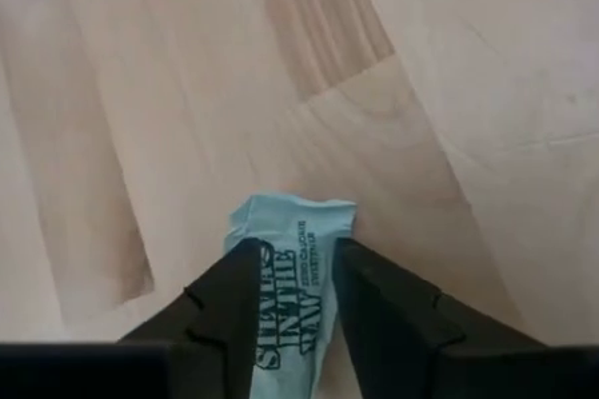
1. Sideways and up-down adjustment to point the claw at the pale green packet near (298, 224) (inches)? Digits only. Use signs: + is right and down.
+0.0, -0.3
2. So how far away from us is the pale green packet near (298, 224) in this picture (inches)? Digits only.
4.1
